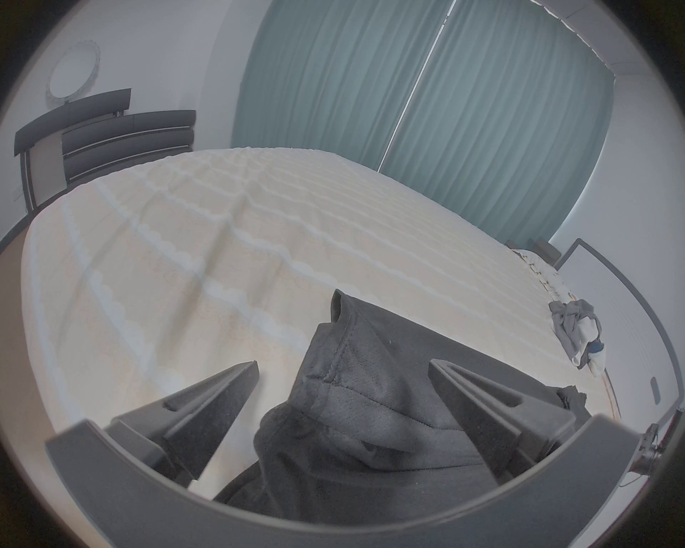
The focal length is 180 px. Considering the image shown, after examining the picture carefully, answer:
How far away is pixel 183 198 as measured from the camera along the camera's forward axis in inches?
7.91

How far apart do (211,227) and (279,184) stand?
20.8 cm

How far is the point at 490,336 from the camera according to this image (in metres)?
0.220

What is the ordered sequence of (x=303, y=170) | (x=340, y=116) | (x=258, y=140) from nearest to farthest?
(x=303, y=170) → (x=340, y=116) → (x=258, y=140)

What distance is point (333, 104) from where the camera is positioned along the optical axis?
1.174m

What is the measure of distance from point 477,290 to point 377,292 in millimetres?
250

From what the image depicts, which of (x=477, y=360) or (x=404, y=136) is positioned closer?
(x=477, y=360)

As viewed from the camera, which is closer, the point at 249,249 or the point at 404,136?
the point at 249,249

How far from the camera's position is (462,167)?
115.3cm

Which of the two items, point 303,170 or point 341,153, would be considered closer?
point 303,170

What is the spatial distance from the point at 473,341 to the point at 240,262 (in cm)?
28.8

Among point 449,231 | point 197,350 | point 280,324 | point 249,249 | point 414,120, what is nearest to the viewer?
point 197,350

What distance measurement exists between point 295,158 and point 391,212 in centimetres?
41.6

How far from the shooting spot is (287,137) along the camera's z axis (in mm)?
1424

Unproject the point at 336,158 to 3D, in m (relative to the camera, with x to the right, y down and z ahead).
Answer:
(-0.027, -0.650, 0.938)

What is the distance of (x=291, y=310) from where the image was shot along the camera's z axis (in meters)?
0.149

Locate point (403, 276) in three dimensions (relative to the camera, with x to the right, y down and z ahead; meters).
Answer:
(0.087, 0.003, 0.253)

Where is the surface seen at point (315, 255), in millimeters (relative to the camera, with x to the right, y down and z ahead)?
(-31, -21, 215)

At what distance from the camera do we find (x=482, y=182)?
115.0 cm

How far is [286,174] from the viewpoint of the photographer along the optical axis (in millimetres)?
416

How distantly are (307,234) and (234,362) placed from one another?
0.585 feet

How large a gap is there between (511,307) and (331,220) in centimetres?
43.6

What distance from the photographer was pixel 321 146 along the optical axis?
1.403m
